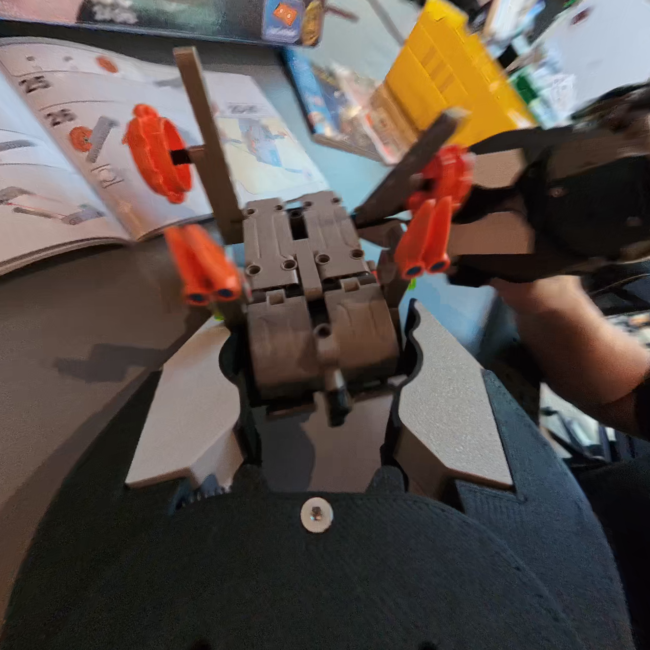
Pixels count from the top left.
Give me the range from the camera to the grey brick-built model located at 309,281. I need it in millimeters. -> ~117 millimeters.
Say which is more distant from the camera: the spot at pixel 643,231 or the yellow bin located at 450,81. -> The yellow bin located at 450,81.
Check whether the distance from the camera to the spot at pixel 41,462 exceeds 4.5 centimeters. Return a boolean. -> True
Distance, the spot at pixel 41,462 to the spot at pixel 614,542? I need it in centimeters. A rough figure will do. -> ~40 centimeters.
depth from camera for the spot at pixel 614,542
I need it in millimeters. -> ~232 millimeters.
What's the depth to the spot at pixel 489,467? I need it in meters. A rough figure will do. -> ~0.06 meters.
